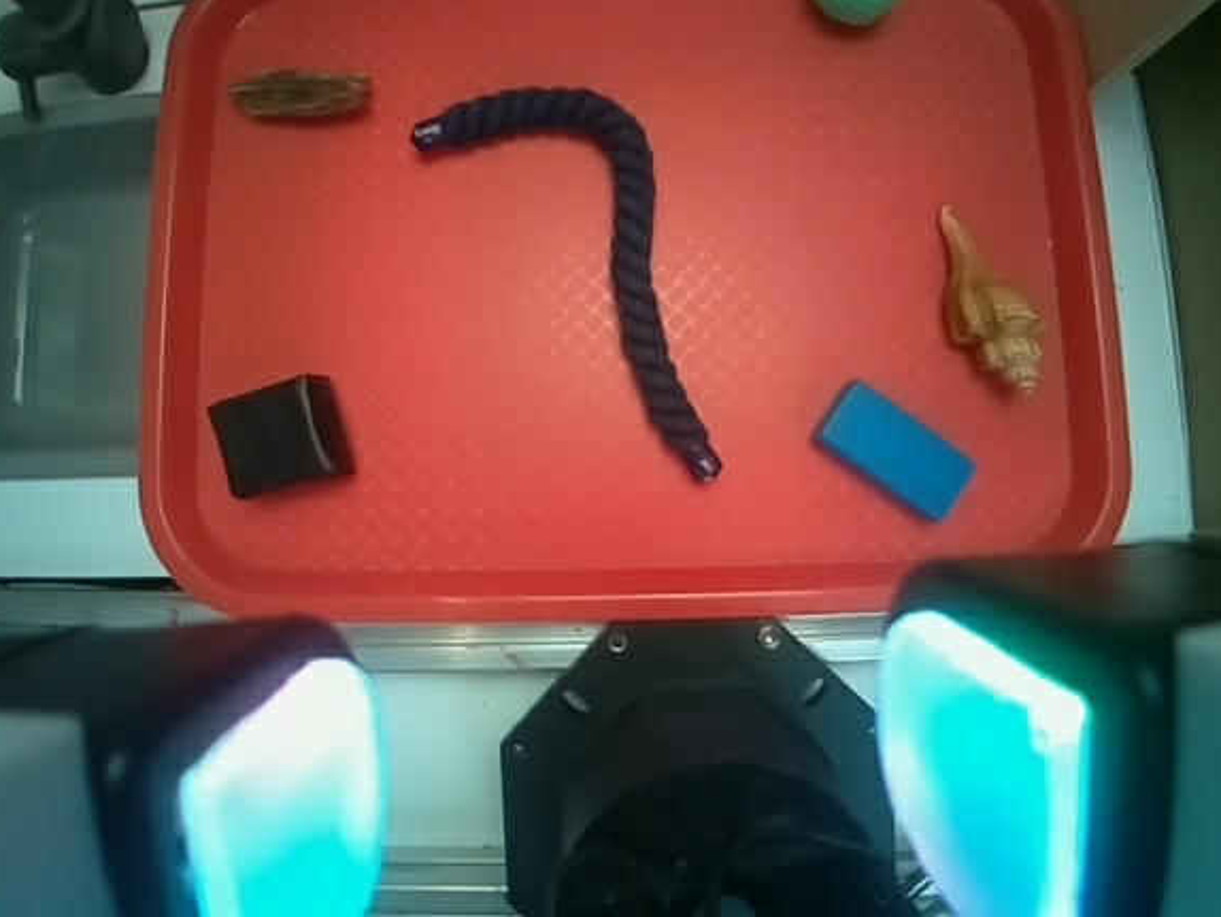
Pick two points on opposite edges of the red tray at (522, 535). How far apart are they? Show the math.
Actual span ≈ 40.0 cm
Edges: (150, 275), (1109, 268)
Span in the image = sqrt((1109 - 150)^2 + (275 - 268)^2) = 959 px
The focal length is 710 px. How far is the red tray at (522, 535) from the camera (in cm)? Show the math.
Depth = focal length * actual span / span in the image = 710 * 40.0 / 959 = 29.6 cm
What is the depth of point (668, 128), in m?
0.299
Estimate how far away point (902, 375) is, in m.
0.290
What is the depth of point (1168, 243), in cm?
30.0
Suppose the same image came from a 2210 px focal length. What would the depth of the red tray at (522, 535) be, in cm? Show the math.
Depth = focal length * actual span / span in the image = 2210 * 40.0 / 959 = 92.2 cm
